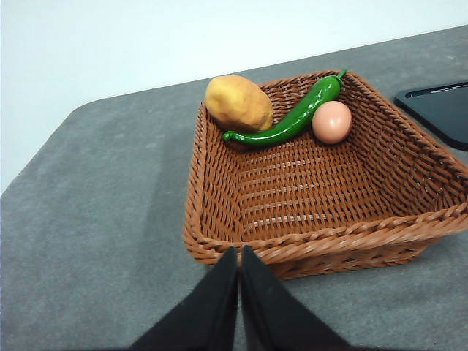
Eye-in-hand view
### Working right-to-left across the frame, which of the egg @ (332, 121) and the orange-yellow oval fruit @ (236, 102) gets handled last, the orange-yellow oval fruit @ (236, 102) or the egg @ (332, 121)?
the orange-yellow oval fruit

### Moving sideways at a steady speed, the wicker basket @ (364, 201) would exit the picture quickest by heading which way, left or right?
right

### Turn the photo upside down with a half-turn. Is the egg @ (332, 121) then to the right or left of the orange-yellow oval fruit @ (236, 102)?
left

### Once the photo is flipped left to right, which side of the frame holds the wicker basket @ (364, 201), right or left?
left

